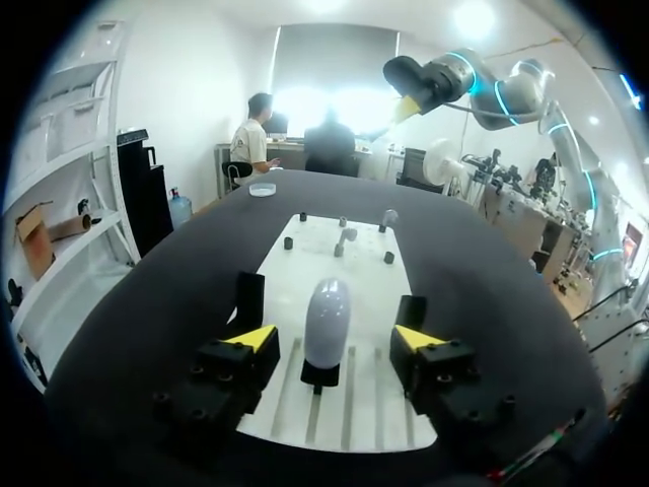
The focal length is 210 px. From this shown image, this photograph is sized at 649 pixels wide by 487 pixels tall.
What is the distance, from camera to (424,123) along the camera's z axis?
2208mm

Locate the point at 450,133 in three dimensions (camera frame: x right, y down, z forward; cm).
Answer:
(153.3, -151.0, 220.6)

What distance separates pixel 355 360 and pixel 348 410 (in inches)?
1.52

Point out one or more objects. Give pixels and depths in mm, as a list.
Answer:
- pale lavender oval earbud case [327, 323]: 102 mm

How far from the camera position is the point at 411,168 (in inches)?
63.20

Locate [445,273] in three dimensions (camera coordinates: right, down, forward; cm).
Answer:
(14.5, 3.3, 24.9)

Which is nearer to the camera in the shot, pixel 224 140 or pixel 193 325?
pixel 193 325

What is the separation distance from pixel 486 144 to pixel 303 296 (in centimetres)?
322.9

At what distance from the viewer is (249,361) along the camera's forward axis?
0.071m

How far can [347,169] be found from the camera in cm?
176.2

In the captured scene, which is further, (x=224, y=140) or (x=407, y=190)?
(x=224, y=140)

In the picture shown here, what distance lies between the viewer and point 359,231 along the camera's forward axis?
1.019 ft

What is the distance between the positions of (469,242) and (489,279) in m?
0.114

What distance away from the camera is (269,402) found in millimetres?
100

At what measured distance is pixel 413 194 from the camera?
1.903ft

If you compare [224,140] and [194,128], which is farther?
[224,140]

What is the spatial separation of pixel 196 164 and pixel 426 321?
2.383 meters

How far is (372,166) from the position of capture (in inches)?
99.20
